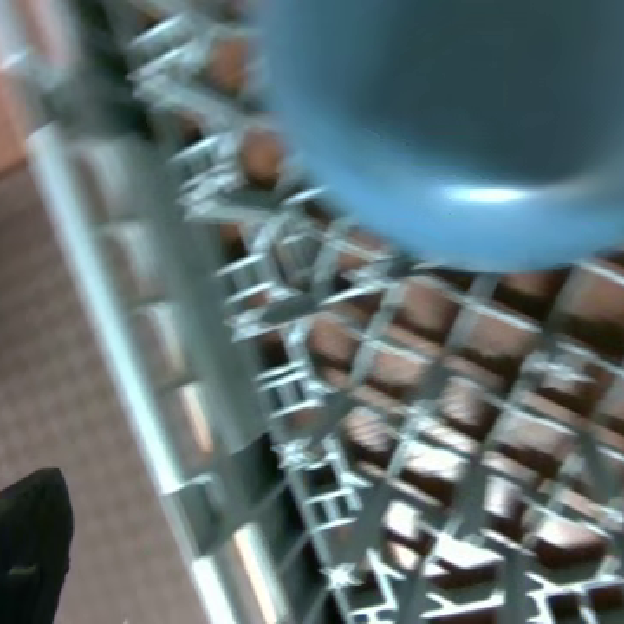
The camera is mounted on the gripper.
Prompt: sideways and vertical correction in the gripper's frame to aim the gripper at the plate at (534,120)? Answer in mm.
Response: right by 56 mm and up by 52 mm

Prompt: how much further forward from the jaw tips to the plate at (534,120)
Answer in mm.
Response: 113 mm

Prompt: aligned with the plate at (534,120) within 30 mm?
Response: no

